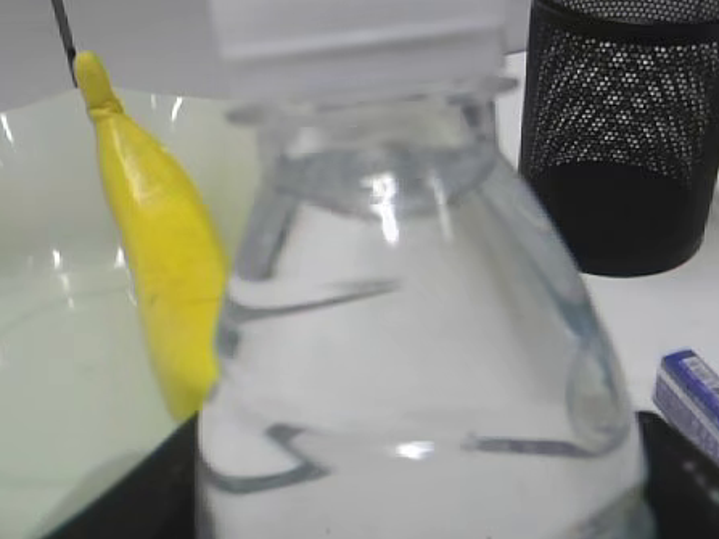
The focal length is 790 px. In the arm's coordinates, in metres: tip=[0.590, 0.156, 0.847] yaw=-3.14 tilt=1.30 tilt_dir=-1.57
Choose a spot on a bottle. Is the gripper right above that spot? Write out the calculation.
Bottle: pixel (393, 526)
Where the gripper would land: below the picture
Offset right in the picture ≈ -0.004 m
Offset up in the picture ≈ -0.023 m (as if seen from straight overhead; perspective puts the point's pixel above the landing spot)
Picture right, in the arm's axes = (cos(yaw), sin(yaw)) = (cos(-3.14), sin(-3.14)) = (-1.000, -0.002)
Picture up, in the arm's axes = (-sin(yaw), cos(yaw)) = (0.002, -1.000)
Move = offset right · picture right + offset up · picture up = -0.004 · (-1.000, -0.002) + (-0.023) · (0.002, -1.000) = (0.004, 0.023) m
Goal = tip + move = (0.590, 0.156) + (0.004, 0.023) = (0.594, 0.179) m
Distance to move = √(0.004² + 0.023²) = 0.023 m
Lined up (within 0.02 m)? 0.023 ≥ 0.02, so no
